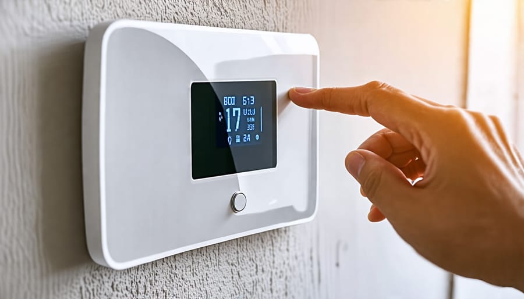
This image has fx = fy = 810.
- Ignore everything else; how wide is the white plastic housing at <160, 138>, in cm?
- 12.5 cm
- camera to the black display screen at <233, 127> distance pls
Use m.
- 0.378 m
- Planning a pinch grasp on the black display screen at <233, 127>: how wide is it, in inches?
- 1.9 in
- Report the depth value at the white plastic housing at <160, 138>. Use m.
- 0.348 m
